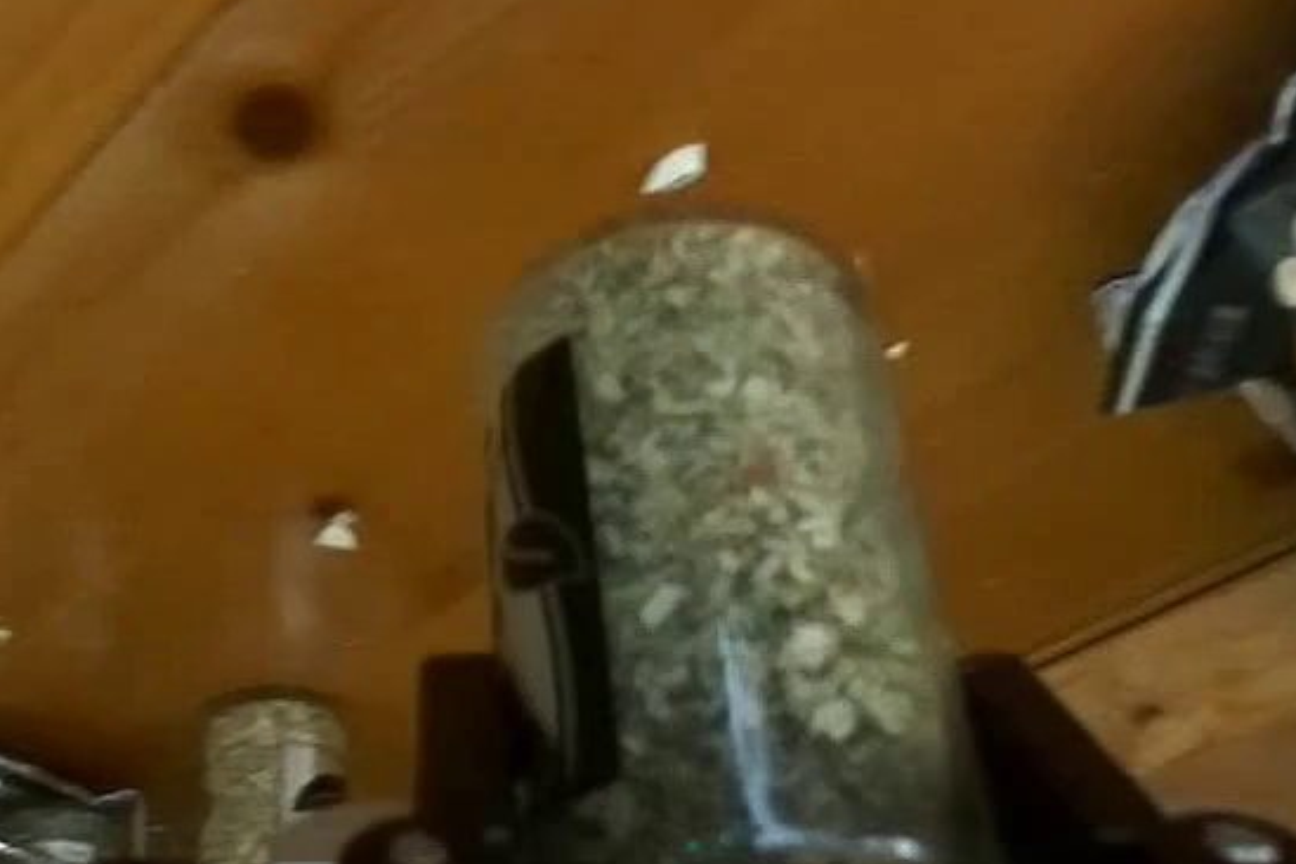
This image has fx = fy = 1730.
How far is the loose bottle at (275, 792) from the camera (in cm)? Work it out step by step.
Actual span ≈ 3.9 cm
Opposite edges: (201, 790), (340, 795)
Apparent span = √((340 − 201)² + (795 − 790)²) = 139 px
Depth = focal length × actual span ÷ apparent span = 1730 × 3.9 ÷ 139 = 48.5 cm
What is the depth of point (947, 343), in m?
0.376
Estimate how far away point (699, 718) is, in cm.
13.9
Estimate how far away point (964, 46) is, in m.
0.306
